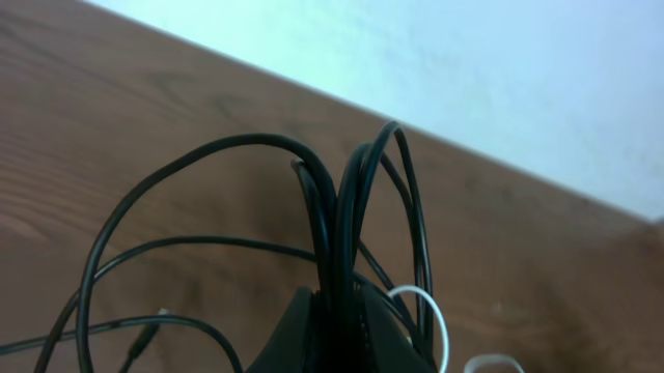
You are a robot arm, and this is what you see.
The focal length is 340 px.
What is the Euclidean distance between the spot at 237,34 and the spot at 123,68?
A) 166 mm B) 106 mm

A)

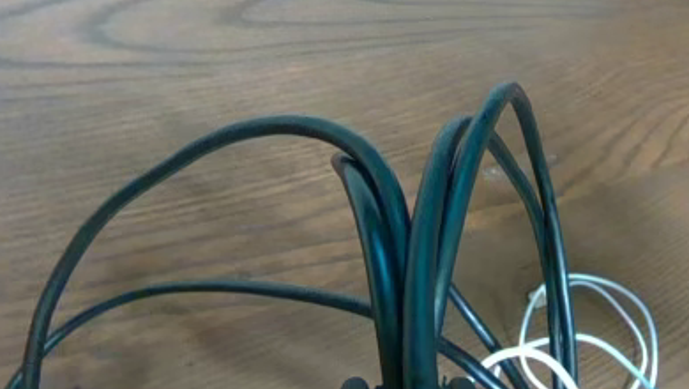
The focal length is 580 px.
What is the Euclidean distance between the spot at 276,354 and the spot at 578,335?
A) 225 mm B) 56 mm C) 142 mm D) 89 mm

A)

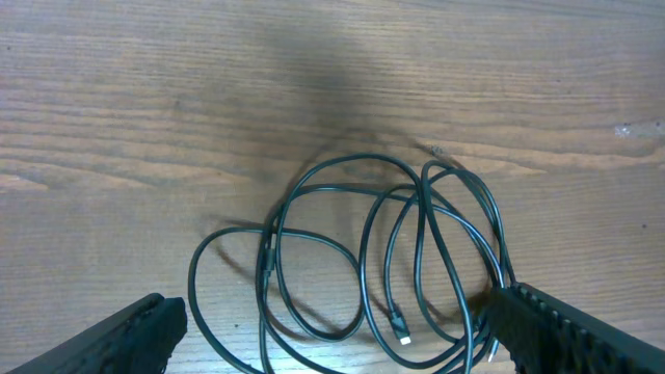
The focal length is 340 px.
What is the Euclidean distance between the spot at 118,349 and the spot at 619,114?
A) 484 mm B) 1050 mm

A)

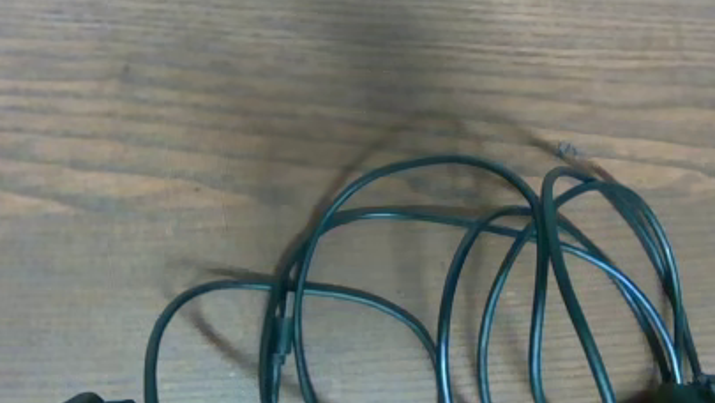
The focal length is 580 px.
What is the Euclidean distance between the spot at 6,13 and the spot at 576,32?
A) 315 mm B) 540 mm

A)

